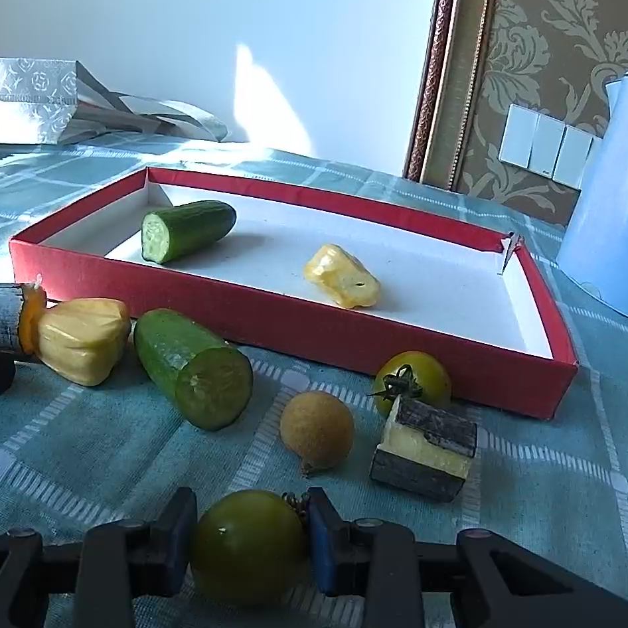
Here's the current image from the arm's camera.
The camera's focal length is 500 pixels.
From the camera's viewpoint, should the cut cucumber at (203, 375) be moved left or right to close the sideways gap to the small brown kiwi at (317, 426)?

right

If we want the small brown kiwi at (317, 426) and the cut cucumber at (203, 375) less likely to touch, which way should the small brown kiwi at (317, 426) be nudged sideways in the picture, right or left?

right

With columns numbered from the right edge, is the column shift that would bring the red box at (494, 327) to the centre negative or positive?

positive

